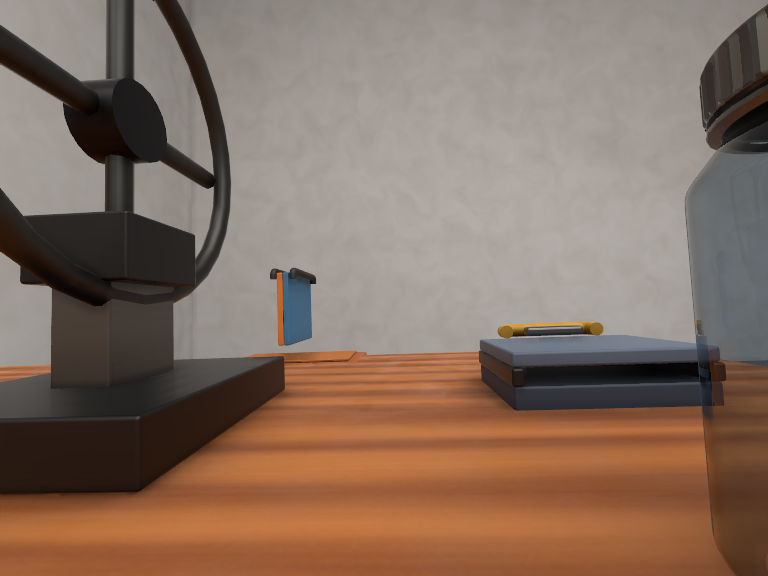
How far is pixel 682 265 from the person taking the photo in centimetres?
479.3

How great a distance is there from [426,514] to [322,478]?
49mm

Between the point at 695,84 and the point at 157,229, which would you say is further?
the point at 695,84

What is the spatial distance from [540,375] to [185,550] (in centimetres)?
23.7

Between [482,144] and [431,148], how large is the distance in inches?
27.49

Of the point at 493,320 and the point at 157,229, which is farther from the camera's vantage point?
the point at 493,320

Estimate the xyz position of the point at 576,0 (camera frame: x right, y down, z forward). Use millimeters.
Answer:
(2668, -3984, 5053)

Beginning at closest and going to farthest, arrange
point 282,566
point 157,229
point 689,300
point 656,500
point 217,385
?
1. point 282,566
2. point 656,500
3. point 217,385
4. point 157,229
5. point 689,300

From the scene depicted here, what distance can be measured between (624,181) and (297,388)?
5832 millimetres

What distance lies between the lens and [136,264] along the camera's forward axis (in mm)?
212

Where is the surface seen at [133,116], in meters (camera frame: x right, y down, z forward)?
(-0.163, -0.112, 0.238)

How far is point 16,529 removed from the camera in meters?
0.121

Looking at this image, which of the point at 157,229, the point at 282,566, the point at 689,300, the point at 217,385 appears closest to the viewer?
the point at 282,566

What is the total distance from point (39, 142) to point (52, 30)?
103.9cm

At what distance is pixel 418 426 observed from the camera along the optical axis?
0.210m

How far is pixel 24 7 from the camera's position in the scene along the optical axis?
2909mm

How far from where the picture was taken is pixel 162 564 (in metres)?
0.101

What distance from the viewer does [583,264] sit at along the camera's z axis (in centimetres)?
485.5

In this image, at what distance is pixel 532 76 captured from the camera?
5.025 m

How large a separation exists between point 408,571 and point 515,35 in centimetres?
639.4

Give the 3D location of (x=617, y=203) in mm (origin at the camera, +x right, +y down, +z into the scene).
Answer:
(3123, -1130, 4877)

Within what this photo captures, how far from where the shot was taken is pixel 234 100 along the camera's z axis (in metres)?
5.212
